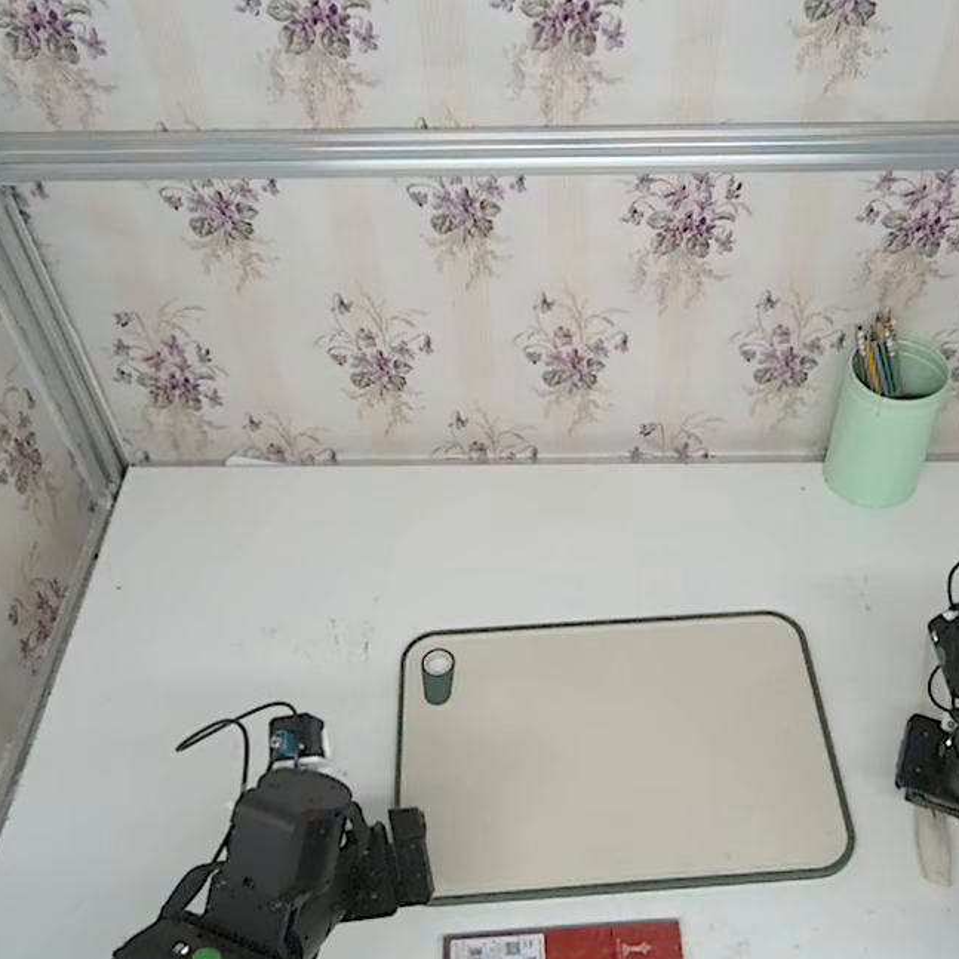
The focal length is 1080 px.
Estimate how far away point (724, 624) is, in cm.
107.4
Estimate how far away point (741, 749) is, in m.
0.991
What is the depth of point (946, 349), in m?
1.175
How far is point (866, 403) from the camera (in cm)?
110.1
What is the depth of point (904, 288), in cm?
111.7
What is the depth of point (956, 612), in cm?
81.8
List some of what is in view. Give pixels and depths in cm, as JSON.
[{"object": "green pencil cup", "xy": [878, 451], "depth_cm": 114.4}, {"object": "pencils in cup", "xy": [875, 359], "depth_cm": 110.9}]
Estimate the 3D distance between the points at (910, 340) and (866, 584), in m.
0.263
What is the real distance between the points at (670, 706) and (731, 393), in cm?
38.3
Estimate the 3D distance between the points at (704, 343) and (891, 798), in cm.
51.0
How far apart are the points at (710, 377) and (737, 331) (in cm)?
6.2
